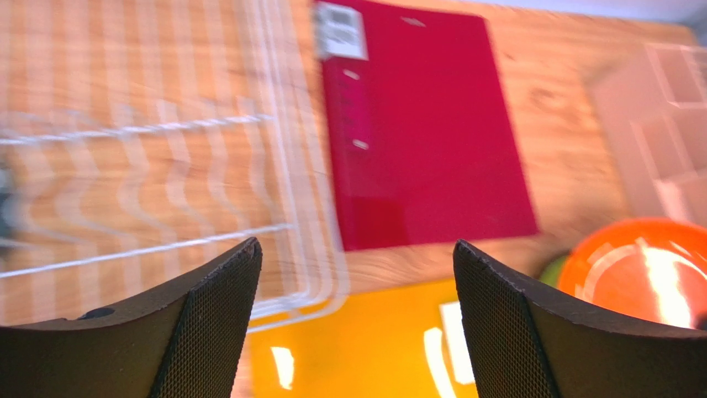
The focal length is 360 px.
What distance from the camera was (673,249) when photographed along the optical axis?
1.198 feet

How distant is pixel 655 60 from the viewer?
430mm

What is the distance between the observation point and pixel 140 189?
32.6 cm

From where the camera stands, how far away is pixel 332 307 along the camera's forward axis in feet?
1.106

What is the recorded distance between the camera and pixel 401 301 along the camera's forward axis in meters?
0.350

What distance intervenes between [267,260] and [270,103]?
166 mm

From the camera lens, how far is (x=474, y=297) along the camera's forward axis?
4.70 inches

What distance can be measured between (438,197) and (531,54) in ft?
0.909

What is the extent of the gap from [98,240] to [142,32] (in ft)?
0.720

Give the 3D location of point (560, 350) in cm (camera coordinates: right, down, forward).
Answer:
(4.0, 2.9, 6.9)

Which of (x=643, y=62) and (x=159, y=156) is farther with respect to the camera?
(x=643, y=62)

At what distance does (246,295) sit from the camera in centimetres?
12.7

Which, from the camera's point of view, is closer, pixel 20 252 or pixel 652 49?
pixel 20 252

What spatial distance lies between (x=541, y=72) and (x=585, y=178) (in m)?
0.160

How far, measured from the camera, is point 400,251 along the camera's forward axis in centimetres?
37.2

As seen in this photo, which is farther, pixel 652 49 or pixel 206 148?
pixel 652 49

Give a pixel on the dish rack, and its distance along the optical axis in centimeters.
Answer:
[165,190], 33.1 centimeters

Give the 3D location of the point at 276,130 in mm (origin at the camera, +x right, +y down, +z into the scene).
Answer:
(-86, -76, 375)
